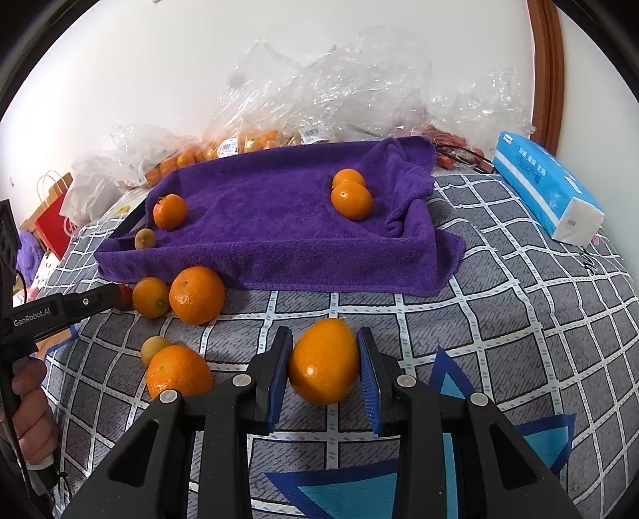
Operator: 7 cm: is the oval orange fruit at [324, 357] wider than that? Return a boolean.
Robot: false
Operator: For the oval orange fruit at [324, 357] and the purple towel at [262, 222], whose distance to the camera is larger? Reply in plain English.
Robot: The purple towel, I'd say.
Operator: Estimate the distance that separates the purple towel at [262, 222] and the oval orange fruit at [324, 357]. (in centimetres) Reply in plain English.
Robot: Straight line: 16.5 cm.
